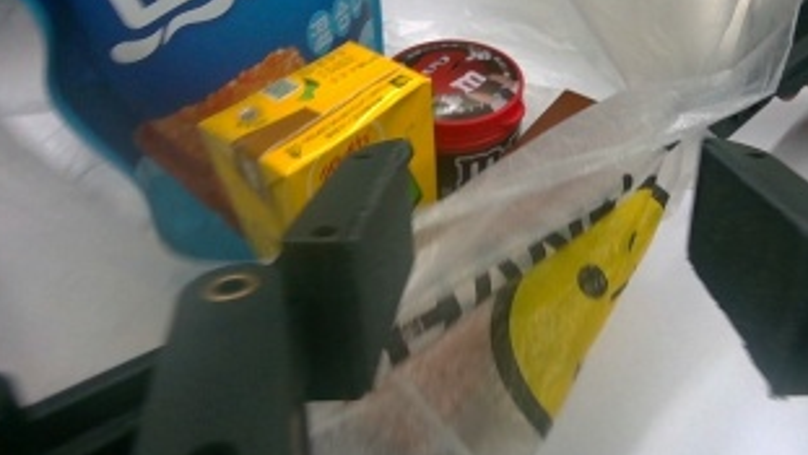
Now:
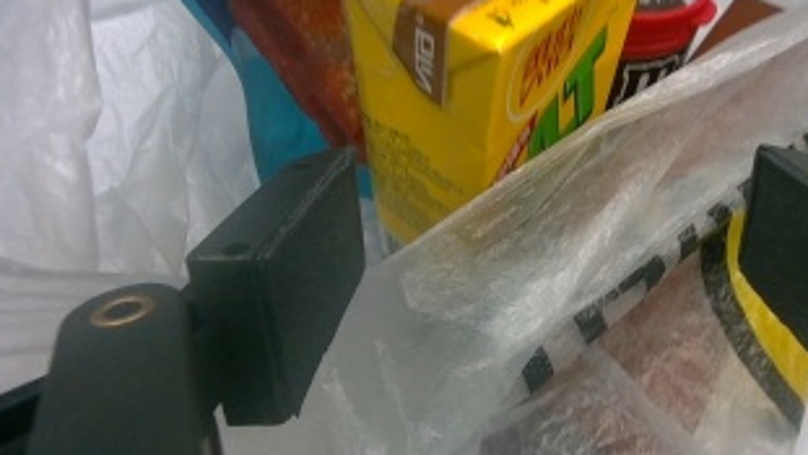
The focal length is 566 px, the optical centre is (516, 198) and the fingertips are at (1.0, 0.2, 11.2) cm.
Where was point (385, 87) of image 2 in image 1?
[241, 194]
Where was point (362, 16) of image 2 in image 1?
[216, 151]
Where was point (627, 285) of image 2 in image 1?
[429, 323]
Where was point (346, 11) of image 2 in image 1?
[208, 147]
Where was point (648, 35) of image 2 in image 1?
[464, 135]
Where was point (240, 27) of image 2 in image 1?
[146, 155]
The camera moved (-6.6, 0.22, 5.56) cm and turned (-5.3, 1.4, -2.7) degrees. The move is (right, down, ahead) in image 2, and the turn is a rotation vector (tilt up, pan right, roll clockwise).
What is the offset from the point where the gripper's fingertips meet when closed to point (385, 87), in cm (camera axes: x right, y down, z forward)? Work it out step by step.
In image 1: (241, 194)
Lens distortion: small
With the camera's turn undone = (241, 194) rotated by (5.3, -1.4, 2.7) degrees = (224, 128)
Shift in x = 224 - 385 = -161 px
Pixels from centre = 224 - 516 = -292 px
Depth = (focal length · move right - pixels from centre · move ahead) / shift = (566 · (-6.6) - (-292) · 5.56) / (-161) = (-3735.6 - (-1623.52)) / (-161) = -2112.08 / (-161) = 13.1 cm
Right of the camera = (x - centre x) · depth / focal length = (385 - 516) · 13.1 / 566 = -3.0 cm
Down from the camera = (y - centre y) · depth / focal length = (87 - 198) · 13.1 / 566 = -2.6 cm
From the fingertips = (right, down, depth) - fingertips = (-3.0, -2.6, 13.1) - (1.0, 0.2, 11.2) = (-4.0, -2.8, 1.9) cm
If I closed now, would that point be between the fingertips? no
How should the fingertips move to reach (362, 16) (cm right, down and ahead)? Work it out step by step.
In image 1: (216, 151)
Lens distortion: small
With the camera's turn undone = (216, 151) rotated by (5.3, -1.4, 2.7) degrees = (198, 82)
Shift in x = 198 - 362 = -164 px
Pixels from centre = 198 - 516 = -318 px
Depth = (focal length · move right - pixels from centre · move ahead) / shift = (566 · (-6.6) - (-318) · 5.56) / (-164) = (-3735.6 - (-1768.08)) / (-164) = -1967.52 / (-164) = 12.0 cm
Right of the camera = (x - centre x) · depth / focal length = (362 - 516) · 12.0 / 566 = -3.3 cm
Down from the camera = (y - centre y) · depth / focal length = (16 - 198) · 12.0 / 566 = -3.9 cm
From the fingertips = (right, down, depth) - fingertips = (-3.3, -3.9, 12.0) - (1.0, 0.2, 11.2) = (-4.3, -4.1, 0.8) cm
If I closed now, would that point be between the fingertips? no
